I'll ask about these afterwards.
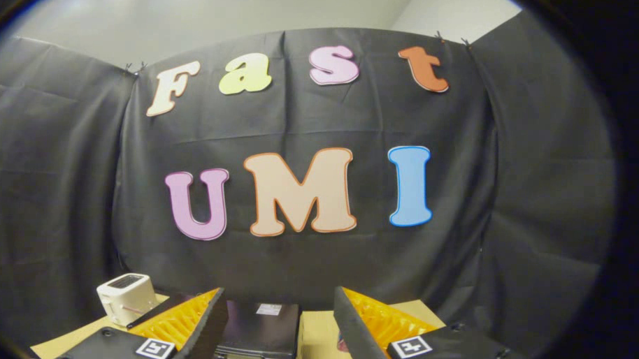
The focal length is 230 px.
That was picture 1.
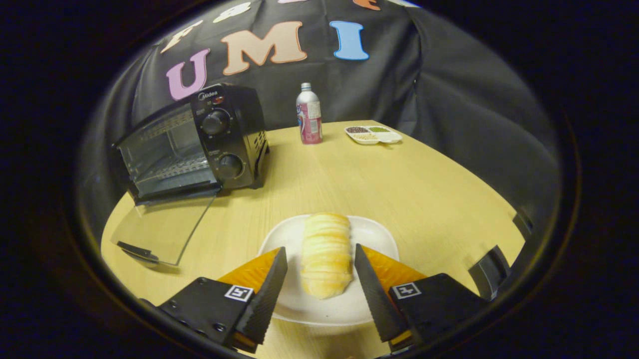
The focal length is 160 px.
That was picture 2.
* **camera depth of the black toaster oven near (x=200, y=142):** 18 centimeters.
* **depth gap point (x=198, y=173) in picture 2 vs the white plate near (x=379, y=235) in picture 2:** 9 centimeters.
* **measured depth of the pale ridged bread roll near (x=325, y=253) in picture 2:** 13 centimeters.
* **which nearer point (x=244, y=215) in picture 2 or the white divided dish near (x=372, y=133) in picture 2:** Point (x=244, y=215) in picture 2.
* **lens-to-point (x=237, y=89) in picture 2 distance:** 18 centimeters.
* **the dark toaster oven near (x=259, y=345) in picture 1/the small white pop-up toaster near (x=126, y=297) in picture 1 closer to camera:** The dark toaster oven.
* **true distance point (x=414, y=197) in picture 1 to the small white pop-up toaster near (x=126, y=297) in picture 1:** 101 centimeters.
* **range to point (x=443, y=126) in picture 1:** 74 centimeters.
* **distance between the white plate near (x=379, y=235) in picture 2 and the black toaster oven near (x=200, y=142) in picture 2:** 28 centimeters.
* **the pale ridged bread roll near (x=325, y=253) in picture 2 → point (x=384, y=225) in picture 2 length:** 9 centimeters.
